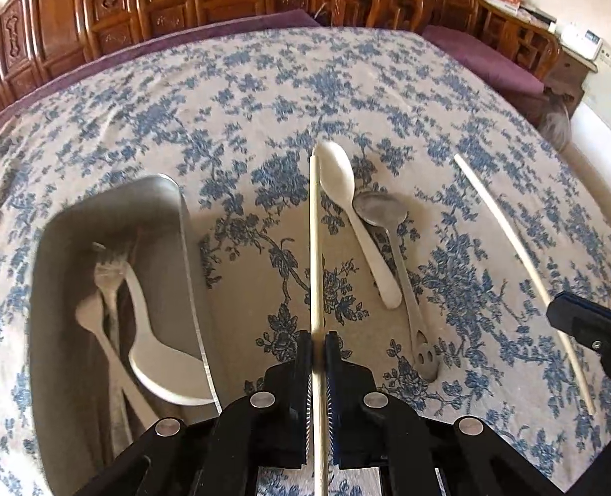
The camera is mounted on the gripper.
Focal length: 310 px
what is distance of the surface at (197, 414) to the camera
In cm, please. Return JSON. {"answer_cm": 15.8}
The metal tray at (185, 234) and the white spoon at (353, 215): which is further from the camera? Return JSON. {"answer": "white spoon"}
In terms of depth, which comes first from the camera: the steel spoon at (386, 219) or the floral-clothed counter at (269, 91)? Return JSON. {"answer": "steel spoon"}
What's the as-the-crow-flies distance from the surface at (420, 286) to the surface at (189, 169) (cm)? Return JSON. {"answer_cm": 22.9}
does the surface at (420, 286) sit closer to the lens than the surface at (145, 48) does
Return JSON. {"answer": true}
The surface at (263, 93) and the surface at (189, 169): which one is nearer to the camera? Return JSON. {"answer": "surface at (189, 169)"}
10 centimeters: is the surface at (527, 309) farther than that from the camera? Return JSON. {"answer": true}
